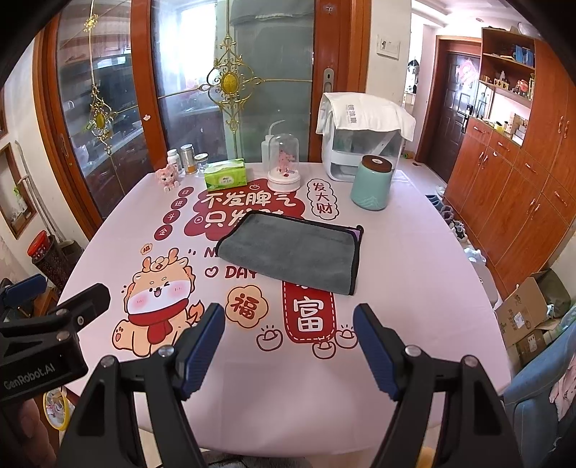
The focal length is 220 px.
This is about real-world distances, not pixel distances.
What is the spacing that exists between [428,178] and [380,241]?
2.698 meters

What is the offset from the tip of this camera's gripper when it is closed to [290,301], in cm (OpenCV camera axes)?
(0.2, 6.4, 27.2)

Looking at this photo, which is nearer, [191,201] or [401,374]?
[401,374]

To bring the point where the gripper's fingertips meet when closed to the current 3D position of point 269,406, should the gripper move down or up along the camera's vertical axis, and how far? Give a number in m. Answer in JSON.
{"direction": "down", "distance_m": 0.202}

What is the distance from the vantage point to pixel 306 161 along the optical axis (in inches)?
33.97

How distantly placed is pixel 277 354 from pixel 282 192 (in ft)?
1.550

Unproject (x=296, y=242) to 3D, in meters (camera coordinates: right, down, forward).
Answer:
(0.018, -0.011, 0.497)

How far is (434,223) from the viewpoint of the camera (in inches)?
22.49

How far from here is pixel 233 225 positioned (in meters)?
0.548

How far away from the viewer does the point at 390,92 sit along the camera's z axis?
603 millimetres

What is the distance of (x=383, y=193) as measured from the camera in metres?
0.557

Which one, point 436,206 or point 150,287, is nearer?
point 150,287

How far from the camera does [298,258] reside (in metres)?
0.463

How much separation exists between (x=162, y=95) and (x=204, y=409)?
98.4 cm

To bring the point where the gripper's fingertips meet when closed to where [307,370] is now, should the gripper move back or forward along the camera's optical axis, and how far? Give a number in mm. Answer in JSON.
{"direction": "forward", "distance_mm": 181}

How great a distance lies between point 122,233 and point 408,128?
3.089ft

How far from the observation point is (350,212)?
593 mm

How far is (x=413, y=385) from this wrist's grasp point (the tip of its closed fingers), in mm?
85

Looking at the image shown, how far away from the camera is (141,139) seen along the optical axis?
74.8cm

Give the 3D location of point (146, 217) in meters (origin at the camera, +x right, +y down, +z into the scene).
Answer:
(-0.443, -0.093, 0.580)

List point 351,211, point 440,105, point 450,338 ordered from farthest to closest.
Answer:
1. point 440,105
2. point 351,211
3. point 450,338

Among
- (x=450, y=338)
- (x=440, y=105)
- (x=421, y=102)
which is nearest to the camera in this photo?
(x=450, y=338)

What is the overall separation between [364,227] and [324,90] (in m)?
0.521

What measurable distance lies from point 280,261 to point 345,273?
13.5 cm

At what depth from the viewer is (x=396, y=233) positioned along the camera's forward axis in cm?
53.6

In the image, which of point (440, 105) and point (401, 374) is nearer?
point (401, 374)

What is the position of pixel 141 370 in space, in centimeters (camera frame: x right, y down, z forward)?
(-5.7, 4.8, 6.2)
